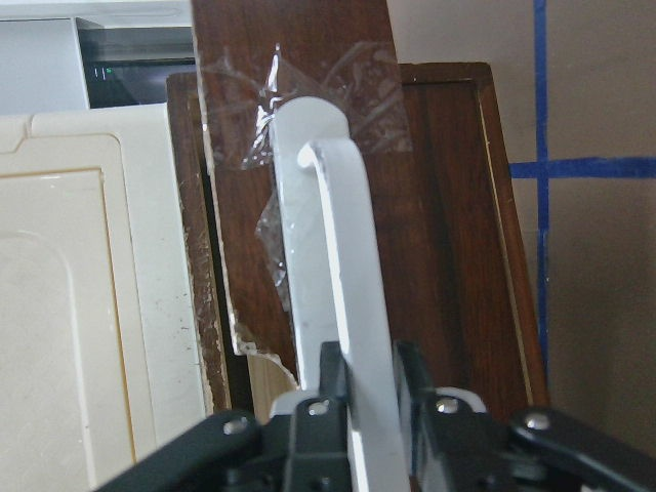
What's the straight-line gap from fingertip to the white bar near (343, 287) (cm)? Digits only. 3.7
